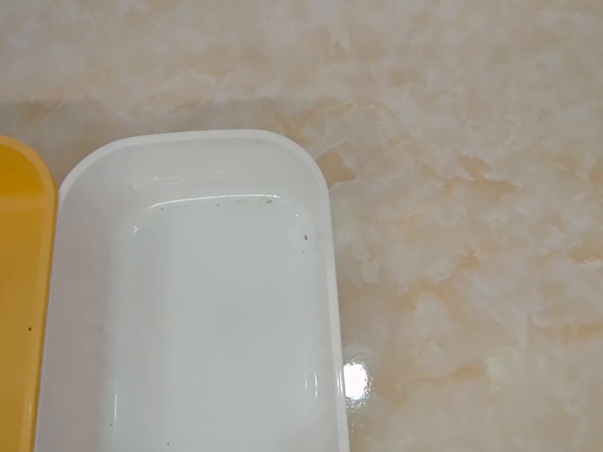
Question: delta depth point (460, 45) vs point (186, 404)? Give it in m. Leave out the unit.
Answer: 0.083

Question: At what distance from the camera does the white box at (193, 144) appear? Give it in m. Leave out the unit.
Answer: 0.328

Question: How far does the camera sit from point (223, 166)? Give it in m. Leave out the unit.
Answer: 0.348

Question: Let me know the depth of point (552, 38). Give it in m. Leave out the unit.
Answer: 0.411

Question: how about point (256, 262), is it farther than 0.2 m from the camera
Answer: Yes

Question: Depth reading at point (267, 258)? Give it in m. Leave out the unit.
Answer: 0.359

Question: From where this photo was taken, how far away is point (116, 185)? Give it in m. Leave out the unit.
Answer: 0.346

Question: dist the white box at (193, 144) to point (116, 185)? Give it in m. Leave out the unit.
Answer: 0.060

